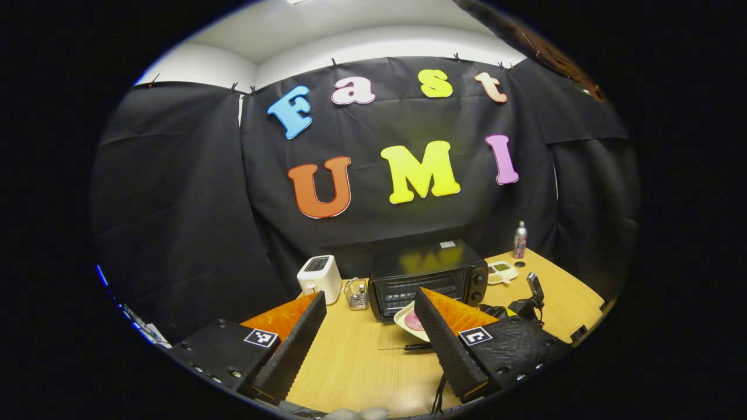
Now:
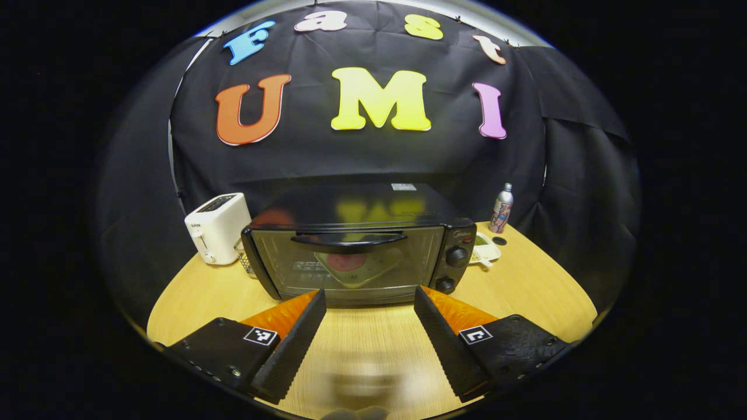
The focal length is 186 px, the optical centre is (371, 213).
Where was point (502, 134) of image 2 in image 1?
[514, 178]
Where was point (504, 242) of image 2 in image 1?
[523, 265]
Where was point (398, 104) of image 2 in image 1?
[434, 175]
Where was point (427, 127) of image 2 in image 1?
[457, 190]
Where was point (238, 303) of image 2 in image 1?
[347, 327]
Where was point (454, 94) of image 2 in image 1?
[473, 153]
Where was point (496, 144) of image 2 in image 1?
[512, 186]
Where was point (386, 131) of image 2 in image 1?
[429, 199]
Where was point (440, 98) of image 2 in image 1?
[463, 160]
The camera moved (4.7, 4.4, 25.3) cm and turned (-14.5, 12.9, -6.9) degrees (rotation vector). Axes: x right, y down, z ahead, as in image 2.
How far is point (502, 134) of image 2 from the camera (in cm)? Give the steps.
Same point in image 1: (514, 178)
Lens distortion: too large to triangulate
Depth by eye ≈ 56.6 cm
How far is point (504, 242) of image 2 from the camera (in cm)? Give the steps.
Same point in image 1: (523, 265)
Lens distortion: too large to triangulate
Depth by eye ≈ 46.2 cm
